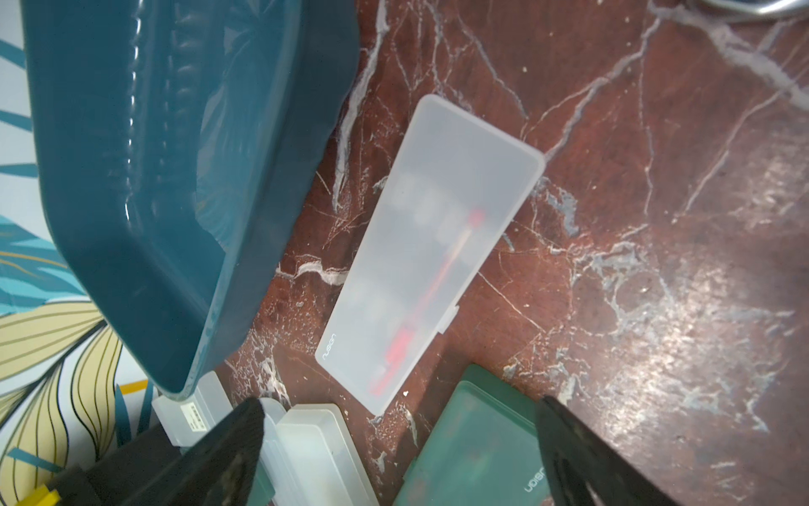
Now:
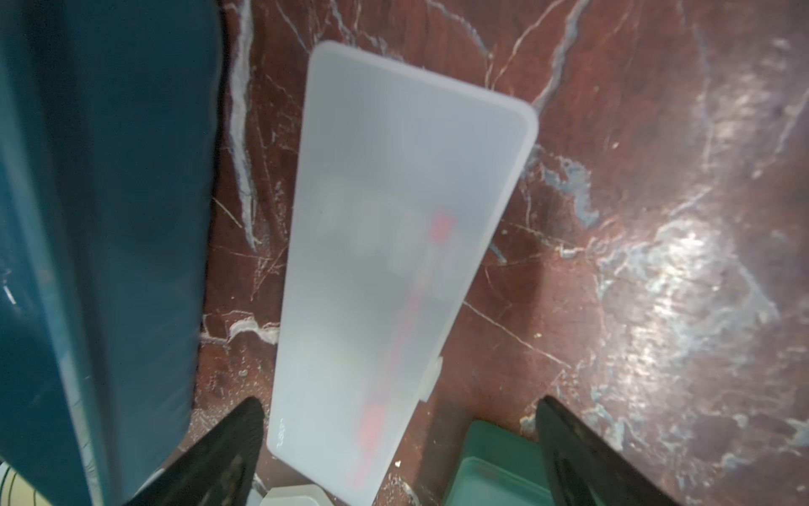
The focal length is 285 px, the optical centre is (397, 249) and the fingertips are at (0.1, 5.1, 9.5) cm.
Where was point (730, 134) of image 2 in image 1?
[662, 194]
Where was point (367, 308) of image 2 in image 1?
[410, 266]
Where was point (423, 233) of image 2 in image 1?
[461, 220]
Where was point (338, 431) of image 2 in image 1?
[371, 352]
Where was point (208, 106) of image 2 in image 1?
[338, 110]
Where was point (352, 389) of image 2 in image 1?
[387, 324]
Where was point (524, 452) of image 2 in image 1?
[505, 390]
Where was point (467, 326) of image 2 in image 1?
[479, 291]
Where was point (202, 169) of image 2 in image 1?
[320, 151]
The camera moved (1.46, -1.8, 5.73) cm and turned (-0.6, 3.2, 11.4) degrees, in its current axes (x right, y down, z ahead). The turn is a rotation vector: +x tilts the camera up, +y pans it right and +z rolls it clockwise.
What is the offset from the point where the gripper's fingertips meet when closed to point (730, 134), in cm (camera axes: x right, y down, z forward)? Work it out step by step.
Same point in image 1: (662, 194)
Lens distortion: small
With the camera's turn undone = (662, 194) rotated by (0.6, -3.2, -11.4) degrees = (619, 146)
Parallax in x = 619 - 730 = -111 px
Pixels from centre = 619 - 397 = 222 px
Depth = (focal length × move right - pixels from centre × move ahead) / parallax = (285 × 1.46 - 222 × 5.73) / (-111) = (416.1 - 1272.06) / (-111) = -855.96 / (-111) = 7.7 cm
Right of the camera ≈ 9.1 cm
Down from the camera ≈ -2.9 cm
From the fingertips = (right, down, depth) - fingertips = (9.1, -2.9, 7.7) - (0.1, 5.1, 9.5) = (9.0, -8.0, -1.8) cm
Between the fingers? no
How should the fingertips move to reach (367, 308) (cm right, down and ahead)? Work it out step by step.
Same point in image 1: (410, 266)
Lens distortion: small
With the camera's turn undone = (410, 266) rotated by (0.6, -3.2, -11.4) degrees = (397, 262)
Parallax in y = 262 - 308 = -46 px
Pixels from centre = 262 - 249 = 13 px
Depth = (focal length × move down - pixels from centre × move ahead) / parallax = (285 × (-1.8) - 13 × 5.73) / (-46) = (-513 - 74.49) / (-46) = -587.49 / (-46) = 12.8 cm
Right of the camera ≈ -1.3 cm
Down from the camera ≈ 2.5 cm
From the fingertips = (right, down, depth) - fingertips = (-1.3, 2.5, 12.8) - (0.1, 5.1, 9.5) = (-1.4, -2.6, 3.3) cm
Between the fingers? no
